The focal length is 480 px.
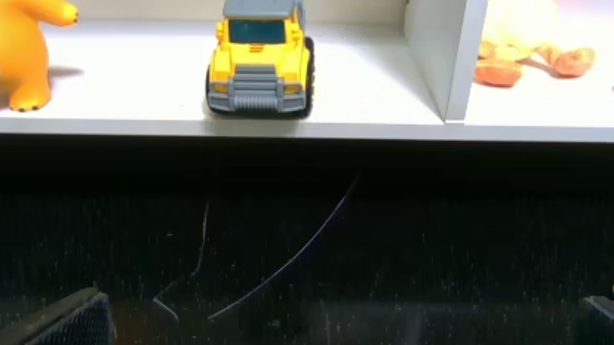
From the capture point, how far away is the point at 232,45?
27.6 centimetres

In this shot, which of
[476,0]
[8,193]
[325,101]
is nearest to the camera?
[476,0]

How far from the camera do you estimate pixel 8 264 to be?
324 mm

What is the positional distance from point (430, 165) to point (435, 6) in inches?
6.17

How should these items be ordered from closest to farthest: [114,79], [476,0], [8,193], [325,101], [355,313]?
[476,0]
[355,313]
[325,101]
[114,79]
[8,193]

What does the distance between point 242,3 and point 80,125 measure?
0.413 ft

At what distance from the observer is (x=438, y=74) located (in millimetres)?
317

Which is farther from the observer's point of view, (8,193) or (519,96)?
(8,193)

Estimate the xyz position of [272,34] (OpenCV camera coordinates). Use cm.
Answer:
(-2.0, -7.8, 27.5)

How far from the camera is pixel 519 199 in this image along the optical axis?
40.1cm

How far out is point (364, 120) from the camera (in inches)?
11.69

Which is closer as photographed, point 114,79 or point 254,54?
point 254,54

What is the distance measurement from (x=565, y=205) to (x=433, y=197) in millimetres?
109

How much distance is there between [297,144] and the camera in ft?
1.465

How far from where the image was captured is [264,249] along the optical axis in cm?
34.2

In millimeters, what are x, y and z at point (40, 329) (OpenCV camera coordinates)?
(-45, 26, 80)

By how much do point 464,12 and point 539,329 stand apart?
19.1 cm

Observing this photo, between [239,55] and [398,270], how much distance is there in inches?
6.89

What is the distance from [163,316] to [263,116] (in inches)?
5.31

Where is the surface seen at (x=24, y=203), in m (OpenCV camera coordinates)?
(-0.224, 0.025, 0.381)

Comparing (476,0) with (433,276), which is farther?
(433,276)

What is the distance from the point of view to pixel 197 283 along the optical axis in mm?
312

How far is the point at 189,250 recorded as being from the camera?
1.111 feet
